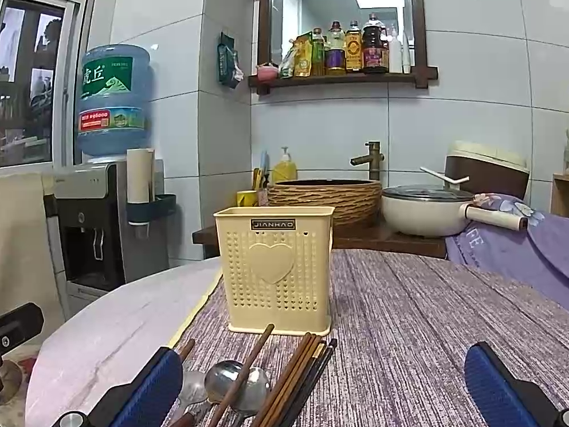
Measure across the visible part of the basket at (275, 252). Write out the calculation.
Actual size: about 13.3 cm
Edge pixels: (222, 270), (329, 270)
Size in the image = 329 - 222 = 107 px
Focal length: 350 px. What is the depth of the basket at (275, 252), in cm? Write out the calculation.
Depth = focal length * actual size / size in the image = 350 * 13.3 / 107 = 43.5 cm
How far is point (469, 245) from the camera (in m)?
0.91
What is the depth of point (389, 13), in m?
1.21
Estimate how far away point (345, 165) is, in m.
1.40
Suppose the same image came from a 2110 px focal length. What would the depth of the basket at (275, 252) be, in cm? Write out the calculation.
Depth = focal length * actual size / size in the image = 2110 * 13.3 / 107 = 262.3 cm
